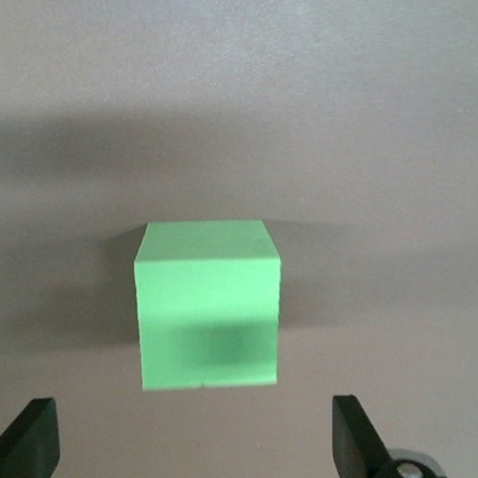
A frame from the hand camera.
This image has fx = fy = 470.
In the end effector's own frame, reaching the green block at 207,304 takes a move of 3 millimeters to the right, 29 millimeters up and 24 millimeters forward.
